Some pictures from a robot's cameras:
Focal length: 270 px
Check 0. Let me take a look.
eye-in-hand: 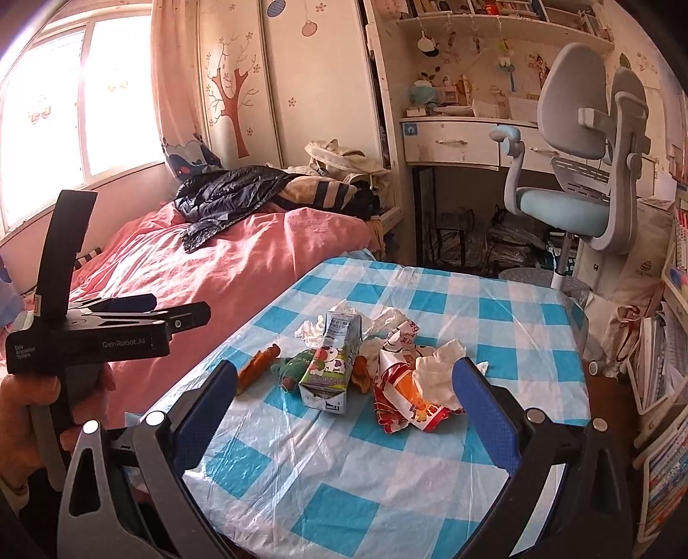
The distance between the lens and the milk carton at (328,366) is 0.249 m.
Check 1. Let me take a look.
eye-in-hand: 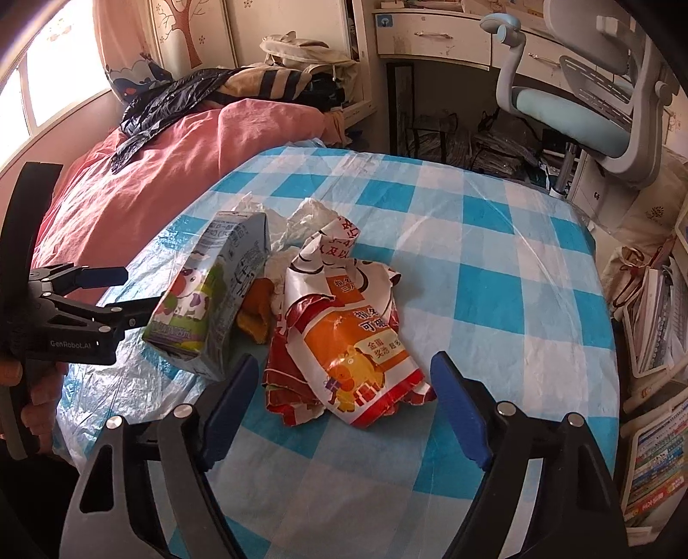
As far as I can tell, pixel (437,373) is 0.106 m from the camera.
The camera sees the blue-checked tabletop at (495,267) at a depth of 0.195 m.
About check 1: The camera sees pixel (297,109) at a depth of 0.481 m.
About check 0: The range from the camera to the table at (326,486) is 0.185 m.
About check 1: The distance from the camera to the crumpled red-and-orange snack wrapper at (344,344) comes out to 0.141 m.
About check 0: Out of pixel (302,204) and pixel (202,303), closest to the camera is pixel (202,303).
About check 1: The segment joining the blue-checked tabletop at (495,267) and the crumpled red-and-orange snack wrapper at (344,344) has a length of 0.145 m.
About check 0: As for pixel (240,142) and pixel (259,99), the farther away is pixel (240,142).
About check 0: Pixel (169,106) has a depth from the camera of 0.989 m.
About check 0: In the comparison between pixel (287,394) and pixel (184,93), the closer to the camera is pixel (287,394).
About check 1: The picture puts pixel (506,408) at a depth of 0.068 m.
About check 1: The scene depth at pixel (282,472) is 0.117 m.
